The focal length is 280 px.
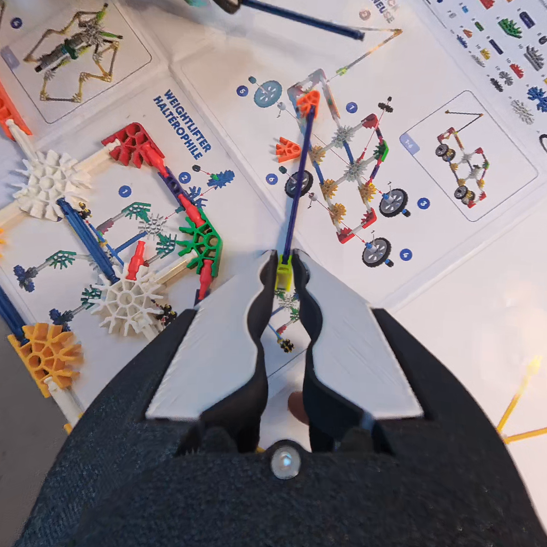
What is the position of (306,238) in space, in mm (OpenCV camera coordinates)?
(19, -19, 156)

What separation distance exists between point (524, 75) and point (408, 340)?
0.646 feet

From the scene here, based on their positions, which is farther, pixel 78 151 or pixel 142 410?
pixel 78 151

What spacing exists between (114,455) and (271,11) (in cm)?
20.0

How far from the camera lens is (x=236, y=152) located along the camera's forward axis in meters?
0.162

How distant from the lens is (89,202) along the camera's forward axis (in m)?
0.162

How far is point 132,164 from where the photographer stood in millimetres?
164

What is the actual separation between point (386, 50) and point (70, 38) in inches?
7.30

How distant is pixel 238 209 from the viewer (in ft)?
0.524

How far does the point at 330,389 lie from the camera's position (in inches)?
2.66

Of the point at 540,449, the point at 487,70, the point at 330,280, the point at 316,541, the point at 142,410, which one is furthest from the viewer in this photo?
the point at 487,70

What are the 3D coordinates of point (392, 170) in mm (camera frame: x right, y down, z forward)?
(69, -59, 159)

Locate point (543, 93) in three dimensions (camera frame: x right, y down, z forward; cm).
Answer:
(16.3, -10.8, 16.2)

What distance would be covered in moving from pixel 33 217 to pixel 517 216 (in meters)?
0.270

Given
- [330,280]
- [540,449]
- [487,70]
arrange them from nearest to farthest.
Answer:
[330,280], [540,449], [487,70]

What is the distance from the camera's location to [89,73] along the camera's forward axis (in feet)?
0.559

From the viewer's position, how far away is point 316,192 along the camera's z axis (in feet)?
0.524

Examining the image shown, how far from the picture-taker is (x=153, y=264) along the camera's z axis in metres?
0.157

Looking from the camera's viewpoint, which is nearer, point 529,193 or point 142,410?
point 142,410

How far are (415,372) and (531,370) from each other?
0.127 meters

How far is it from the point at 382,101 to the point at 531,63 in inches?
3.75

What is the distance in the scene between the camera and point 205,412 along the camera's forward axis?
0.064m

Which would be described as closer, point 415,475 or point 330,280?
point 415,475
